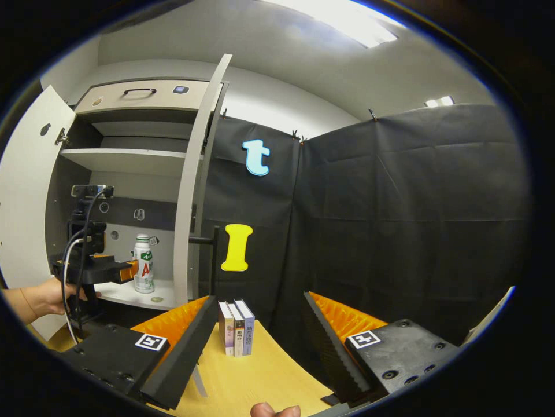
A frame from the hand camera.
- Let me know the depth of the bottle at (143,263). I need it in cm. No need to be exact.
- 40cm
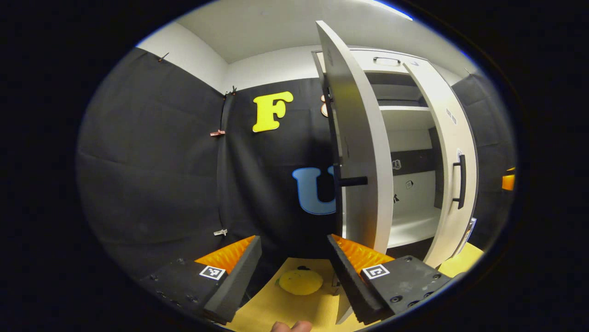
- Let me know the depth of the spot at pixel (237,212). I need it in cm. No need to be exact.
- 85cm
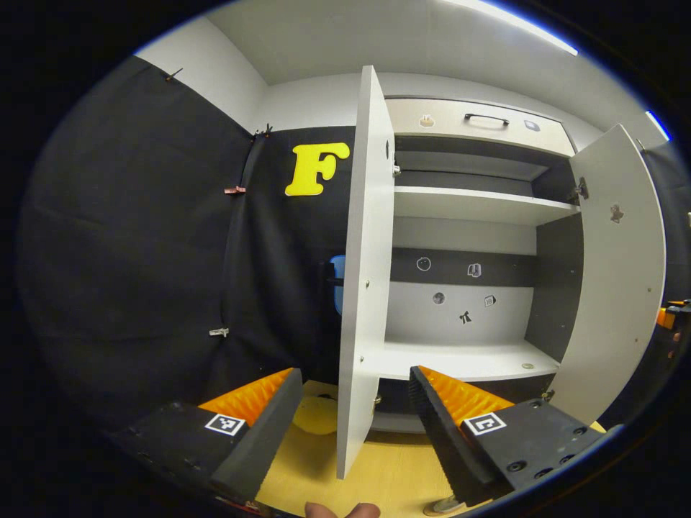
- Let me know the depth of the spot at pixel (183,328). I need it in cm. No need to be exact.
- 68cm
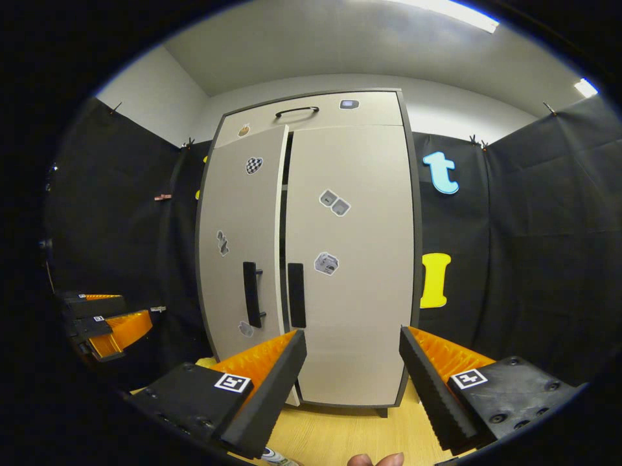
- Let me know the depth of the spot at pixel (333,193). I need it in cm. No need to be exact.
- 39cm
